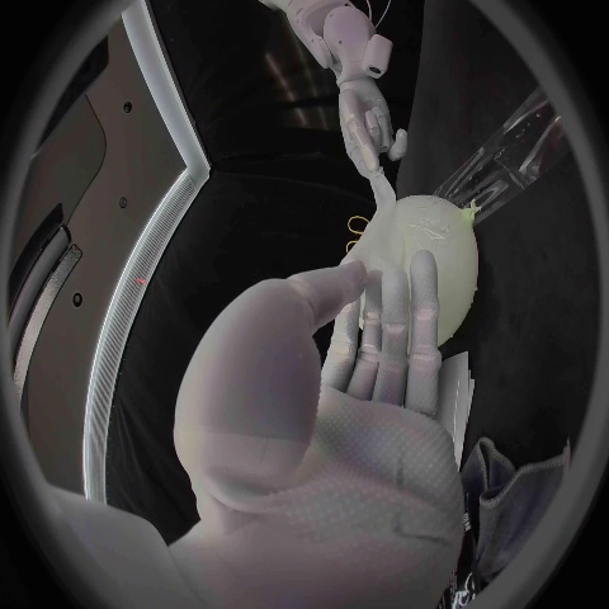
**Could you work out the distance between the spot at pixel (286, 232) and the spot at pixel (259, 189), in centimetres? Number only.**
45.9

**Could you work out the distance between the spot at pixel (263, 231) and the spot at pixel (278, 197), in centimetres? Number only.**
25.8

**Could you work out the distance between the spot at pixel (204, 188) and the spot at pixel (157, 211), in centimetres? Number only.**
48.7

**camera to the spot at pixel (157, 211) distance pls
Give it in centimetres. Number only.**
107.8

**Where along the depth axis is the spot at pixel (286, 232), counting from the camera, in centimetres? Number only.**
102.1

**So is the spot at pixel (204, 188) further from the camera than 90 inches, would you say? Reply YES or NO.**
NO

